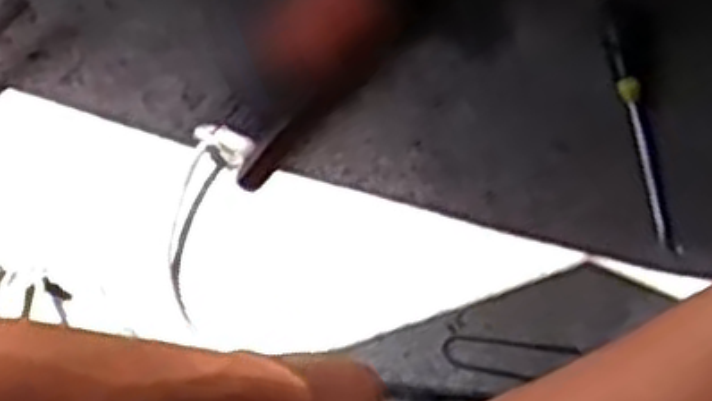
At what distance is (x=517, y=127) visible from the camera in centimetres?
108.8

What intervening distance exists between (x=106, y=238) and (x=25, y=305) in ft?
0.334

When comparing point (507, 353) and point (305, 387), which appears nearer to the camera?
point (305, 387)

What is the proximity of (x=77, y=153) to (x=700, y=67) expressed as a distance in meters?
0.629

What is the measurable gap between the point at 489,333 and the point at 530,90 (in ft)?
0.826

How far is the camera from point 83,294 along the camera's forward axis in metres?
0.972

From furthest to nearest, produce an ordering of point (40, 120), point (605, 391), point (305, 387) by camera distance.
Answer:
point (40, 120), point (305, 387), point (605, 391)

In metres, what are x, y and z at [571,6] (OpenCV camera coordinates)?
(0.205, -0.184, 1.160)

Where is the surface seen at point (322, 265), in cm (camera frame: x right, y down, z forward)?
(-2.8, 5.6, 100.9)

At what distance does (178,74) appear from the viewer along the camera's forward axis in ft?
3.570

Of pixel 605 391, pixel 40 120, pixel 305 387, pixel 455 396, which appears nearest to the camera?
pixel 605 391

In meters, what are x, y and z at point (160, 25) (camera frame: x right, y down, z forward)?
(-0.182, -0.161, 1.111)

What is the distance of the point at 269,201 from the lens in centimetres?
101.6

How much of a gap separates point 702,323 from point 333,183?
717 mm

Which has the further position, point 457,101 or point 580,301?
point 457,101

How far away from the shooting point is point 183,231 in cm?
99.5

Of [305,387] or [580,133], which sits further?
[580,133]

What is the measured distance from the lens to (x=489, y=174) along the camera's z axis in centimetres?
106.8

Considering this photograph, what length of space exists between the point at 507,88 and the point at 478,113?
3.8 centimetres

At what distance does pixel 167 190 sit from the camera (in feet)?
3.323

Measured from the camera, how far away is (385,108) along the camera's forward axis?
1.072 m

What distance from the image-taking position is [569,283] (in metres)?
1.017

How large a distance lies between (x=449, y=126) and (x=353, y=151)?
0.100 meters
